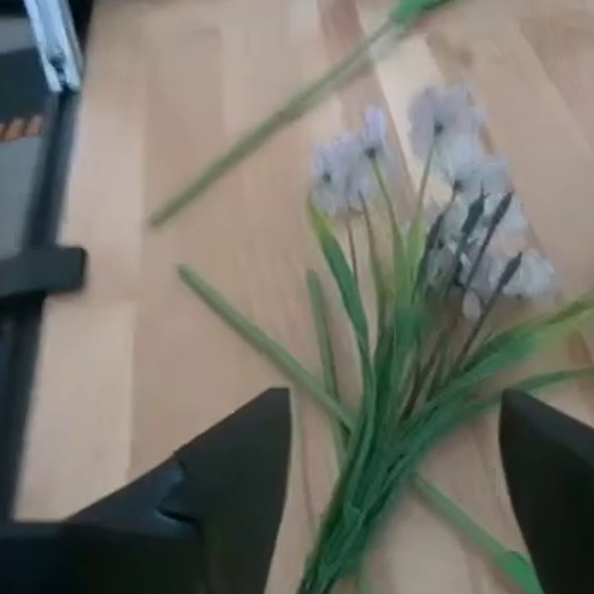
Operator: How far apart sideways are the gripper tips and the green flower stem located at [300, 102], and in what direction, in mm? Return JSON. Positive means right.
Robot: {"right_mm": -39}
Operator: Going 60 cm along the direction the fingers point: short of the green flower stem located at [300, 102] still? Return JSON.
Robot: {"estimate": false}
